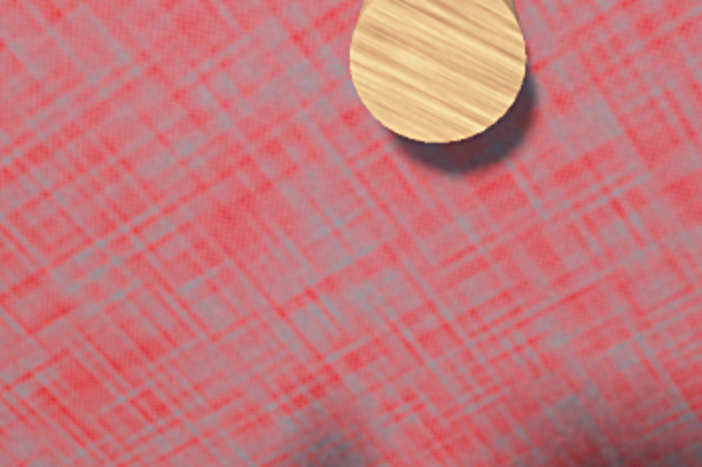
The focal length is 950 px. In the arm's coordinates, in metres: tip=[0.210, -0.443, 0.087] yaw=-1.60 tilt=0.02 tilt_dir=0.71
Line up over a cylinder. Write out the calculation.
Cylinder: pixel (437, 47)
Where the gripper would land: (451, 69)
Offset right in the picture: about -0.002 m
Offset up in the picture: about 0.005 m
Picture right, in the arm's axes = (cos(yaw), sin(yaw)) = (cos(-1.60), sin(-1.60)) = (-0.029, -1.000)
Picture up, in the arm's axes = (-sin(yaw), cos(yaw)) = (1.000, -0.029)
Move = offset right * picture right + offset up * picture up = -0.002 * (-0.029, -1.000) + 0.005 * (1.000, -0.029) = (0.005, 0.002) m
New position = tip + move = (0.210, -0.443) + (0.005, 0.002) = (0.215, -0.441) m
Distance to move = sqrt(0.005^2 + 0.002^2) = 0.005 m
Lined up before the move (within 0.02 m)? 0.005 < 0.02, so yes
